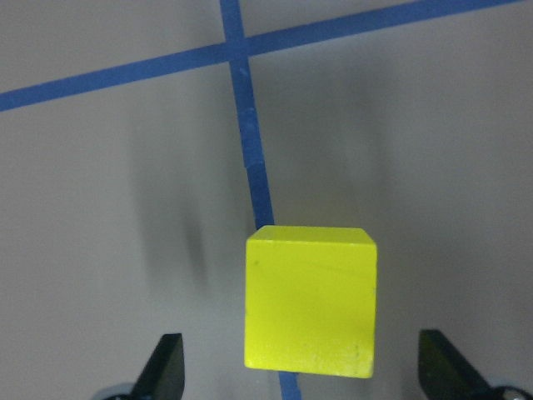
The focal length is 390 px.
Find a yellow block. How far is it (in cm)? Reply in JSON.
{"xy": [311, 277], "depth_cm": 14.4}
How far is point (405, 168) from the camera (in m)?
0.19
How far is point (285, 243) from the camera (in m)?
0.14
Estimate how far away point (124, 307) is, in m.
0.21
